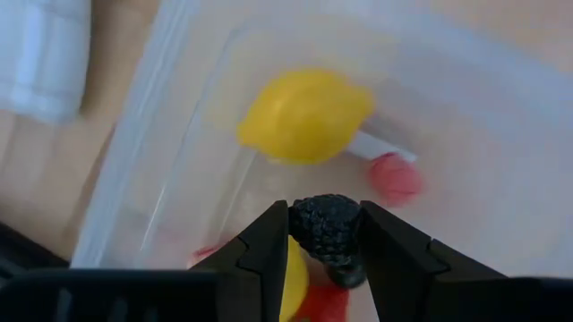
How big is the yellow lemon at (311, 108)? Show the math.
Physical size ≈ 4.4 cm
Opposite edges: (279, 158), (335, 72)
Size in the image = sqrt((335 - 279)^2 + (158 - 72)^2) = 103 px
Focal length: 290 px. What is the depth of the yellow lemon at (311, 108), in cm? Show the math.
Distance = focal length * physical size / size in the image = 290 * 4.4 / 103 = 12.4 cm
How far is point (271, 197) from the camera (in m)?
0.16
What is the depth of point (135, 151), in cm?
16.3
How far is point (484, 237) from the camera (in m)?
0.15
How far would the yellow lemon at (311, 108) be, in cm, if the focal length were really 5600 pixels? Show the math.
Distance = focal length * physical size / size in the image = 5600 * 4.4 / 103 = 239.2 cm
